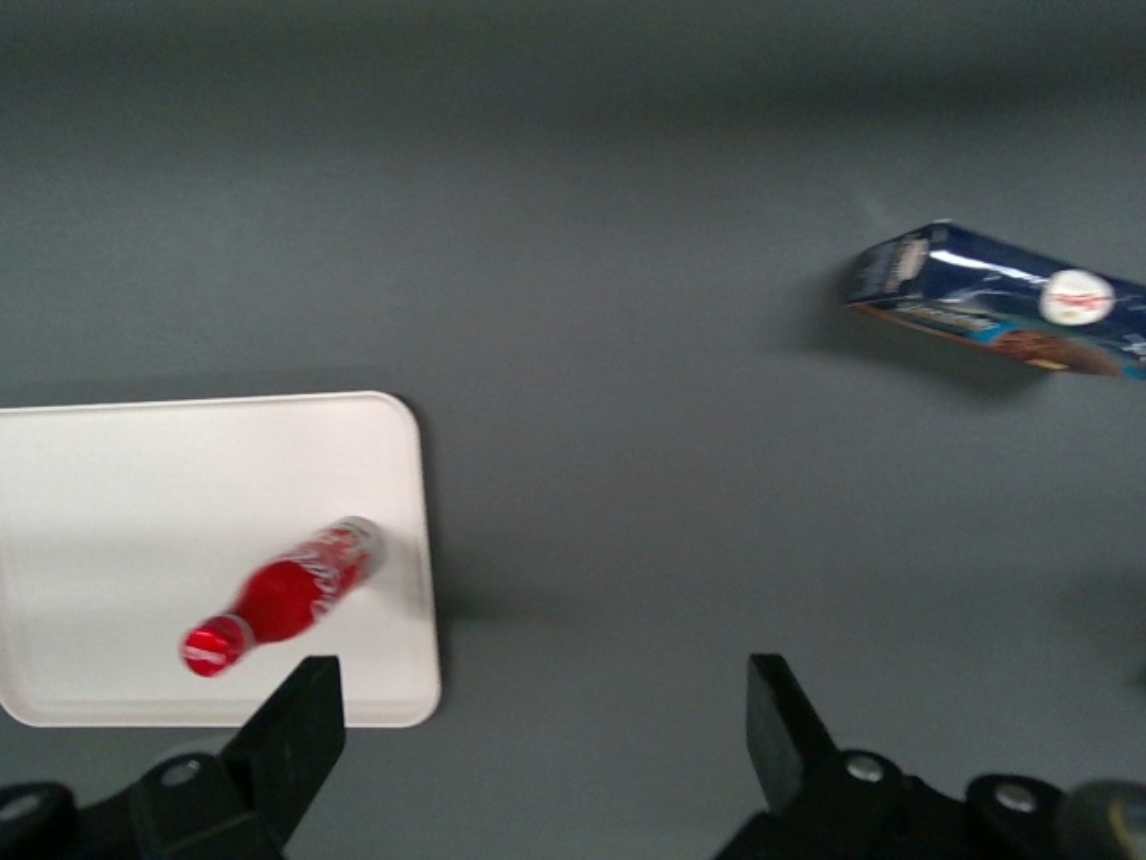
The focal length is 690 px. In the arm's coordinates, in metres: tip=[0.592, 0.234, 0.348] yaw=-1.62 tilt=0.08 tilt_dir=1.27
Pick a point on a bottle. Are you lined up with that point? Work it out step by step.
Bottle: at (283, 595)
Spot straight below the gripper: (607, 448)
Error right in the picture ~ -0.186 m
Error up in the picture ~ -0.067 m
Picture right, in the arm's axes = (cos(yaw), sin(yaw)) = (cos(-1.62), sin(-1.62)) = (-0.049, -0.999)
Picture up, in the arm's axes = (-sin(yaw), cos(yaw)) = (0.999, -0.049)
Move = error right * picture right + error up * picture up = -0.186 * (-0.049, -0.999) + (-0.067) * (0.999, -0.049) = (-0.058, 0.189) m
Target = tip + move = (0.592, 0.234) + (-0.058, 0.189) = (0.534, 0.423) m
Distance to move = sqrt((-0.058)**2 + 0.189**2) = 0.198 m
Lined up (within 0.02 m)? 0.198 >= 0.02, so no
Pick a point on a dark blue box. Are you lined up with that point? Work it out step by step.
Dark blue box: at (998, 301)
Spot straight below the gripper: (607, 448)
Error right in the picture ~ 0.218 m
Error up in the picture ~ 0.093 m
Picture right, in the arm's axes = (cos(yaw), sin(yaw)) = (cos(-1.62), sin(-1.62)) = (-0.049, -0.999)
Picture up, in the arm's axes = (-sin(yaw), cos(yaw)) = (0.999, -0.049)
Move = error right * picture right + error up * picture up = 0.218 * (-0.049, -0.999) + 0.093 * (0.999, -0.049) = (0.082, -0.222) m
Target = tip + move = (0.592, 0.234) + (0.082, -0.222) = (0.674, 0.012) m
Distance to move = sqrt(0.082**2 + (-0.222)**2) = 0.237 m
Lined up (within 0.02 m)? 0.237 >= 0.02, so no
